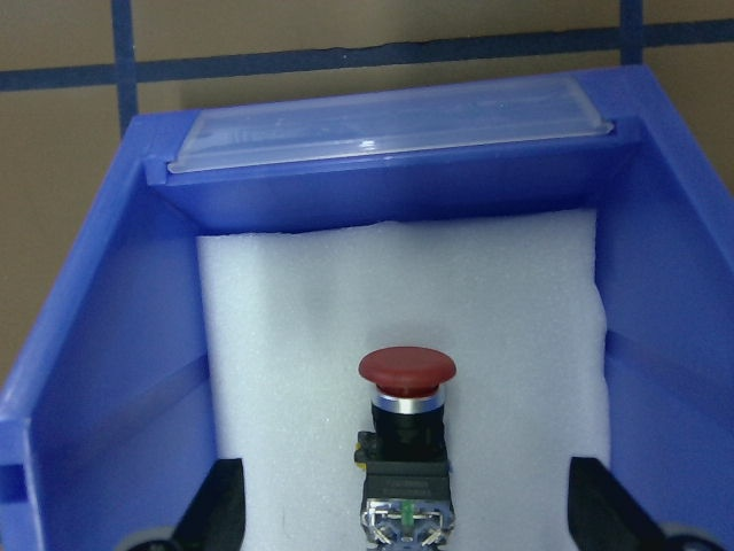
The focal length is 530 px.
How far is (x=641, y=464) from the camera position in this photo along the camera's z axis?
19.9 centimetres

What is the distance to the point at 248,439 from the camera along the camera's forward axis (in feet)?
0.782

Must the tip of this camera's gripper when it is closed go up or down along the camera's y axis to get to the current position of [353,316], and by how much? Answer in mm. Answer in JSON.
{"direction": "up", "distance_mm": 41}

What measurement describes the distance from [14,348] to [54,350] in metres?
0.167

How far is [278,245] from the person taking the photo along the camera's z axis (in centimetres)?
23.0

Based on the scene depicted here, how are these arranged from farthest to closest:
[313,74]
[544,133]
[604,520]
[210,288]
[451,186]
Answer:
[313,74], [210,288], [451,186], [544,133], [604,520]

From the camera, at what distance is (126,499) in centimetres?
17.1

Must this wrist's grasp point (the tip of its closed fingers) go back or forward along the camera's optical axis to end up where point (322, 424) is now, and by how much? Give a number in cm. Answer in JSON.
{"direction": "forward", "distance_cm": 7.6}

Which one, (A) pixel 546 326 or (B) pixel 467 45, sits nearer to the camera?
(A) pixel 546 326

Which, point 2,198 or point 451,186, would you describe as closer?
point 451,186

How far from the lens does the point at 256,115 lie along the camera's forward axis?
20.7 cm

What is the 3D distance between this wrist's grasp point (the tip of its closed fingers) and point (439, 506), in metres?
0.058

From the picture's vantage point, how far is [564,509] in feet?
0.763

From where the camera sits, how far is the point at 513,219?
8.76 inches

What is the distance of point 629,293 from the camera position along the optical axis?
198 millimetres

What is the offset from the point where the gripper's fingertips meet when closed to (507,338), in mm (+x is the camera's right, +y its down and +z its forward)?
(46, -32, 67)

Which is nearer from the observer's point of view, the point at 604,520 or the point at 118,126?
the point at 604,520

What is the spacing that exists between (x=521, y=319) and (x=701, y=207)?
0.292 ft

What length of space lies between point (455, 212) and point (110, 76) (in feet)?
0.594

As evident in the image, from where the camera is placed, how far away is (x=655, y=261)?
0.177 metres

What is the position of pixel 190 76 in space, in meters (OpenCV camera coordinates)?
(-0.086, -0.097, 0.257)

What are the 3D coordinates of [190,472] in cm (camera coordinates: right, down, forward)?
(-7.3, 7.9, 21.6)

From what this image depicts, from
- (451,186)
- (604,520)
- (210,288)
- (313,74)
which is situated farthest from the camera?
(313,74)

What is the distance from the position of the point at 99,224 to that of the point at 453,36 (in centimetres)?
17.5

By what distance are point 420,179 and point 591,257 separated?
8.1cm

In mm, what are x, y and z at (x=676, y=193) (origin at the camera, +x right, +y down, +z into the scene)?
(93, -25, 161)
